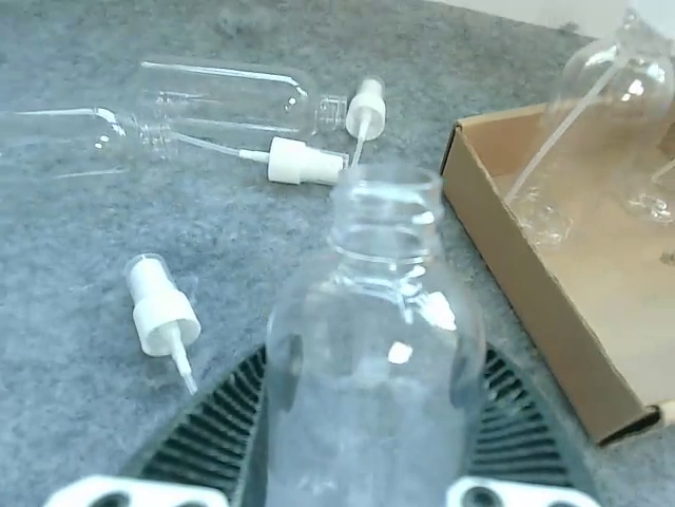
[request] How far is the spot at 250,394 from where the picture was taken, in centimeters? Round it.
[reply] 10 cm
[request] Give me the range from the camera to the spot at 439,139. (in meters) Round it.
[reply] 0.29 m
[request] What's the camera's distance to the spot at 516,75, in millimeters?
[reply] 339 mm
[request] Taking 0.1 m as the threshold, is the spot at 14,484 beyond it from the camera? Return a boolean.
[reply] true
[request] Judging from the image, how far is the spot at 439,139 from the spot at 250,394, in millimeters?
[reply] 229 mm
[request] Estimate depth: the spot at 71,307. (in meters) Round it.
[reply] 0.21 m
